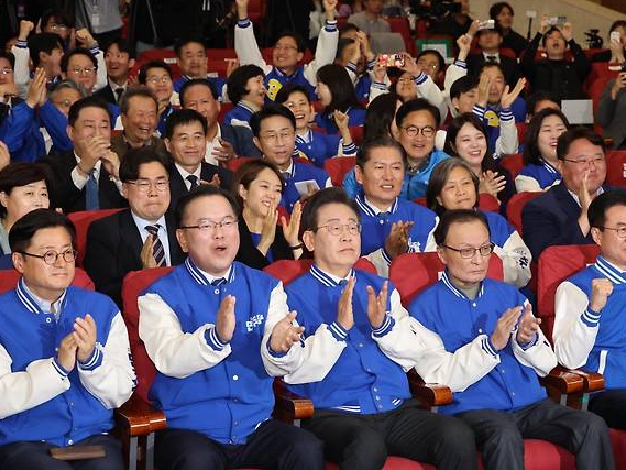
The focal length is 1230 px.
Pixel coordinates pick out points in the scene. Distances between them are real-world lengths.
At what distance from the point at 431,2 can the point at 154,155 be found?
6415 mm

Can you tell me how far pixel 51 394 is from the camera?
3.32 m

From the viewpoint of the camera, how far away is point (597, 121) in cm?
767

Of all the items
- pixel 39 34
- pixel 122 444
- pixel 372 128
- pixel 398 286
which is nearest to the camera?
pixel 122 444

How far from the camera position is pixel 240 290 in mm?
3681

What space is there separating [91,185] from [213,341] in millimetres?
1890

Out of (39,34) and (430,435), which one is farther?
(39,34)

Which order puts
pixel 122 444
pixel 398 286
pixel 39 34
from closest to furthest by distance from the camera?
1. pixel 122 444
2. pixel 398 286
3. pixel 39 34

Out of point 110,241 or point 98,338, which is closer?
point 98,338

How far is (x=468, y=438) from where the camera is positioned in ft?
11.6

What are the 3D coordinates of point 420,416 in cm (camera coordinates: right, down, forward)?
(32, 54, 367)

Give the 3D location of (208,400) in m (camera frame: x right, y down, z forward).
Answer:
(-0.30, 0.48, 3.55)

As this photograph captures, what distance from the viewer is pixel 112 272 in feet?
13.9

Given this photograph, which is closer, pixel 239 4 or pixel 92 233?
pixel 92 233

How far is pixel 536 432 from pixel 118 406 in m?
1.28

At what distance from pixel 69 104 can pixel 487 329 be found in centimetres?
289

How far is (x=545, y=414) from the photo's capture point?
3.80 metres

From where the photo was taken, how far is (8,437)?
11.0 ft

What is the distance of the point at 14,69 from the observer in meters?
7.09

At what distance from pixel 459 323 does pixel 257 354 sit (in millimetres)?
686

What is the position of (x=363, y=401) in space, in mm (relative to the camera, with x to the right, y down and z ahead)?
(154, 505, 3732)

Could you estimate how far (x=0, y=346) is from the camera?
339 cm

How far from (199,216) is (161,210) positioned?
0.68 meters
